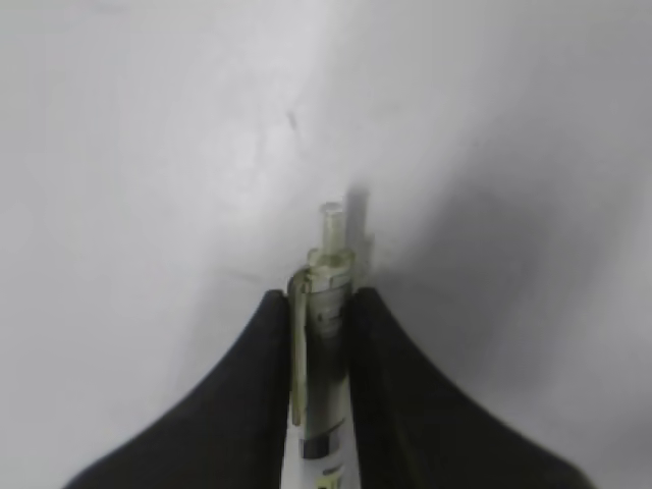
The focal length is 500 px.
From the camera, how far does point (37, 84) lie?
0.116 meters

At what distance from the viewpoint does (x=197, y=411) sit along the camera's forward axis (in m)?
0.072

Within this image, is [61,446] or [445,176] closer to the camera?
[445,176]

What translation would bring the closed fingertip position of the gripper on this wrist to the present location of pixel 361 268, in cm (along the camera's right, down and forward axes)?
(0.9, -1.5, 0.2)

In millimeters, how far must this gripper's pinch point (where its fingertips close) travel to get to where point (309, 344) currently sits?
7

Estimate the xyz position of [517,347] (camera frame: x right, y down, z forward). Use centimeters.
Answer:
(4.7, 3.1, 12.6)

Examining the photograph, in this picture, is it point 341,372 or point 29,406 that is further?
point 29,406

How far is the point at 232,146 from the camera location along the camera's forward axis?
0.382 ft

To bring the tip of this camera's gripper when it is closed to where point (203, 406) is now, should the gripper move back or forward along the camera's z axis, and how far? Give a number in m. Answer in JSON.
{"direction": "back", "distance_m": 0.049}

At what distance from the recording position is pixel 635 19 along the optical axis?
0.329 feet

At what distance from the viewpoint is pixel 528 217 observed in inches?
4.55

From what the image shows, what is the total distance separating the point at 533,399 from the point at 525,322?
0.073 ft

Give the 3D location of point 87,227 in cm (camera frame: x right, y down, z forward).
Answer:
(-6.1, 0.1, 12.7)

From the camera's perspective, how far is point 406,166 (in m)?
0.114

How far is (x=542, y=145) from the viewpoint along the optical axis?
11.0 cm

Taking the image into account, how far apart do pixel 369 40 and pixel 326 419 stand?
8.8 cm

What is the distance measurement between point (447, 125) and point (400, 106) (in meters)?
0.011

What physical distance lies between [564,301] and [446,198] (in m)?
0.039

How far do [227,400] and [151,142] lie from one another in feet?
0.225

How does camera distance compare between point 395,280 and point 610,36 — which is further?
point 395,280

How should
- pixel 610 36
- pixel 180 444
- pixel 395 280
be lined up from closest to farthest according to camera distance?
pixel 180 444 → pixel 610 36 → pixel 395 280

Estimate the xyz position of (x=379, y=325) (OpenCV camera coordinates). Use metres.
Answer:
(0.010, 0.020, 0.099)

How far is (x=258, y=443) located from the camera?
0.064 metres

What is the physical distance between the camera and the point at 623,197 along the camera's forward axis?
0.112 metres

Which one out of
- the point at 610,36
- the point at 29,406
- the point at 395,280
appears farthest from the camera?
the point at 29,406

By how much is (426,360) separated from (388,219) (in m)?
0.040

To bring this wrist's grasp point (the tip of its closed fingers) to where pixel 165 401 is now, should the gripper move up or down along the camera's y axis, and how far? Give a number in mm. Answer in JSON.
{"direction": "down", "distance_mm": 24}
